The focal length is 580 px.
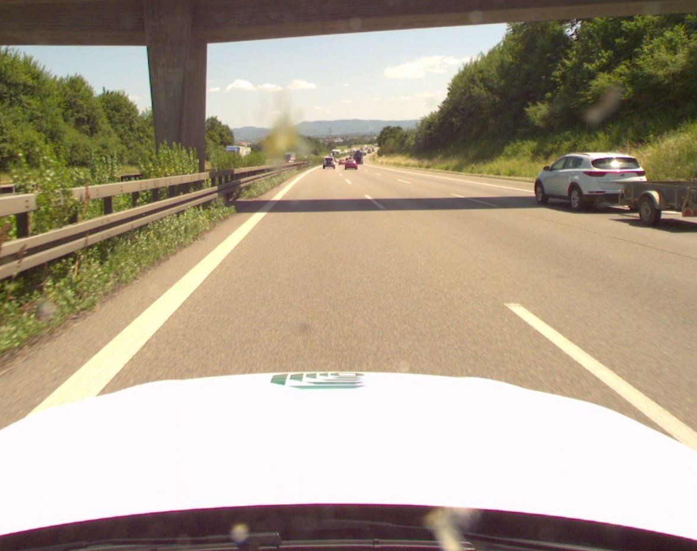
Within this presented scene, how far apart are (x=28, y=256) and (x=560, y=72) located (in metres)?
55.6

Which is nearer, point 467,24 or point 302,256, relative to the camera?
point 302,256

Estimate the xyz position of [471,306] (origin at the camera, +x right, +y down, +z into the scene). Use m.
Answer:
(1.24, 0.28, 6.22)

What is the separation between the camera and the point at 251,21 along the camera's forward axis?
16752 millimetres

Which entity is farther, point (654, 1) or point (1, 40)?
point (654, 1)

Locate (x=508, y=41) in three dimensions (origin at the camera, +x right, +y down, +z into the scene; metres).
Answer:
(20.06, -28.96, 69.86)

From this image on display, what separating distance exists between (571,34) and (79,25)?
5642 centimetres

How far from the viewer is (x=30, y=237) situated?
246 inches

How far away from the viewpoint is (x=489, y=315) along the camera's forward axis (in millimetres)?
5995

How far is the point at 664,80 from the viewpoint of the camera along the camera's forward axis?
110 feet

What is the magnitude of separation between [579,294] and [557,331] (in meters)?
1.56

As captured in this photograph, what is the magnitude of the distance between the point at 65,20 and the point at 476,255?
1441 centimetres

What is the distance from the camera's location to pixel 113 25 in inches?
634

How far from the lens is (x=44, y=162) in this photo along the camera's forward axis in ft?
22.8

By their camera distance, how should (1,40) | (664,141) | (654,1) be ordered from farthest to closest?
(664,141) → (654,1) → (1,40)

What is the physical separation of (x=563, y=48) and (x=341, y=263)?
2220 inches

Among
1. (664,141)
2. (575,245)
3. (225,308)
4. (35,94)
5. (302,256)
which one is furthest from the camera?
(35,94)

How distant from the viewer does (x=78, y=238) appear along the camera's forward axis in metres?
6.90

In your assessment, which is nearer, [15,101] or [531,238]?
[531,238]

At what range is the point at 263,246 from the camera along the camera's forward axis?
1025 centimetres

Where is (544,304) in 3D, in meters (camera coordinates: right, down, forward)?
(2.00, 0.25, 6.30)

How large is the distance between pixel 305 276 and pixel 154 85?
11336mm

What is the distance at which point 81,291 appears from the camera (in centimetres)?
605
